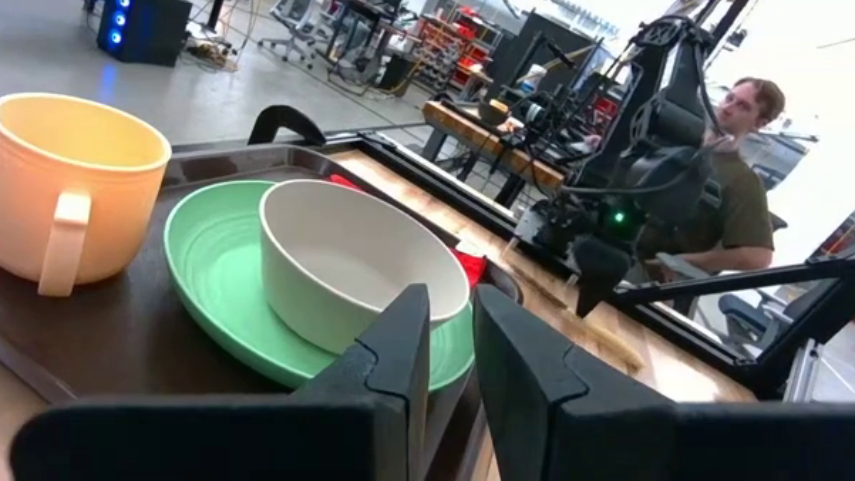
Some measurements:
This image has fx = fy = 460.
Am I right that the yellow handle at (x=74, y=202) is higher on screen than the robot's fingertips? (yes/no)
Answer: Yes
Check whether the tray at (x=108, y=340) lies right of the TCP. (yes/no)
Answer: No
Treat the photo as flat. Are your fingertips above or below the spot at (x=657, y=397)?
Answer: Above
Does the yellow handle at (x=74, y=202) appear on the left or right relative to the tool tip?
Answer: Left
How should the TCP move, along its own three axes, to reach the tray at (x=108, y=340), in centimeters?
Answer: 18.3 cm to the left; 9.2 cm down; 12.4 cm forward
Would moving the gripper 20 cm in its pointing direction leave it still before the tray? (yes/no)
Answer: No
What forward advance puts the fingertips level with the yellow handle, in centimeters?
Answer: 11.7 cm
